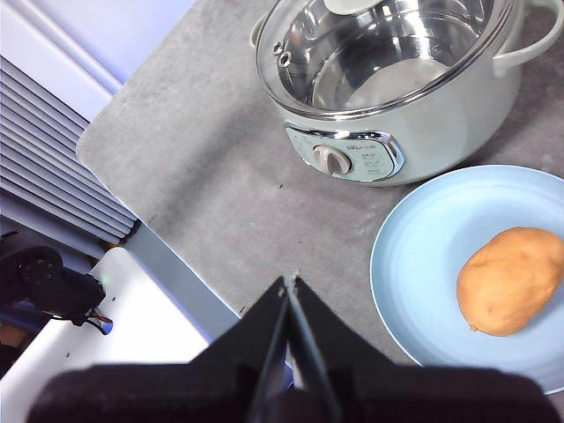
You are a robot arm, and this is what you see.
the spot at pixel (192, 325) → the potato at (510, 278) length (metres) ... 0.368
the plate at (423, 265) distance to camera (metres) ... 0.376
depth to the spot at pixel (471, 282) (metres) ... 0.304
